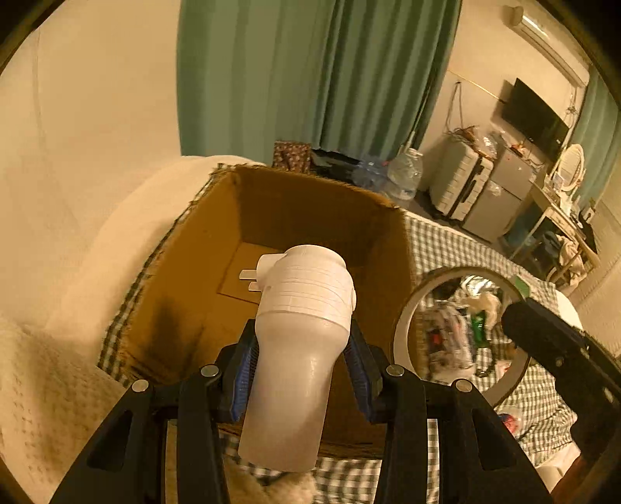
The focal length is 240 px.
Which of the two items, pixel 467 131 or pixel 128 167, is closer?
pixel 128 167

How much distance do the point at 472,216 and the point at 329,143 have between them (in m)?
1.362

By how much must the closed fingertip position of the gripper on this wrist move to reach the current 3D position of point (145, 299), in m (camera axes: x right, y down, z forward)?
(-0.121, -0.008, 0.025)

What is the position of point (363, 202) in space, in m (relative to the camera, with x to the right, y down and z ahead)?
(0.072, -0.073, 0.266)

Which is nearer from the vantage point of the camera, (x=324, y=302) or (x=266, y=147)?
(x=324, y=302)

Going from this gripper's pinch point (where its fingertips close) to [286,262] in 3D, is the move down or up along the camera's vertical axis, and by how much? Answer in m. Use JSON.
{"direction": "up", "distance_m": 0.036}

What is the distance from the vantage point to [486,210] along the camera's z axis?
1.394 meters

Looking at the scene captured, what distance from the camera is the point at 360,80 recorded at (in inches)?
56.31

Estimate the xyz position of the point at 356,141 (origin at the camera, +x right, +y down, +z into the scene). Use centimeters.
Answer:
(47.5, -107.5, 184.3)

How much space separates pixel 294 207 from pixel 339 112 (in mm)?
1863

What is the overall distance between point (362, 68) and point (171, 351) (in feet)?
6.809

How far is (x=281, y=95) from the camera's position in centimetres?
109.0

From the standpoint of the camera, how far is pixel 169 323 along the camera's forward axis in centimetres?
19.6

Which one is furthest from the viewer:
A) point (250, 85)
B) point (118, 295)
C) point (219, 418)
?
point (250, 85)

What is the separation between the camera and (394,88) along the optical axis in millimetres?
1388

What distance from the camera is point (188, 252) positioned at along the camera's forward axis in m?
0.216

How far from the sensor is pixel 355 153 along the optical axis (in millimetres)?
1931

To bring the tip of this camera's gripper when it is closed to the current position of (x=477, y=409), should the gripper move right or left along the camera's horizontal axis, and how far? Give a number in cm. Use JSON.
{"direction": "right", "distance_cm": 5.7}

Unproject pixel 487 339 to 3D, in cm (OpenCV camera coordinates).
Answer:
(34.9, 13.9, 33.1)

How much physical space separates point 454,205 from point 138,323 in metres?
1.927

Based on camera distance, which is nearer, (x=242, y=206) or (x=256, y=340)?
(x=256, y=340)

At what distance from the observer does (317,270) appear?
4.01 inches

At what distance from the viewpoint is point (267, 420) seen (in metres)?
0.077

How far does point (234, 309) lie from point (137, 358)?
17.2 cm

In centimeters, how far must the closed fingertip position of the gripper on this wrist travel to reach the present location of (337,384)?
16.1

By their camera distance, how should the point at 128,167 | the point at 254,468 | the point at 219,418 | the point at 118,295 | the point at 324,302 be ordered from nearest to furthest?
1. the point at 219,418
2. the point at 324,302
3. the point at 254,468
4. the point at 118,295
5. the point at 128,167

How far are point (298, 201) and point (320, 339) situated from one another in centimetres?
22.5
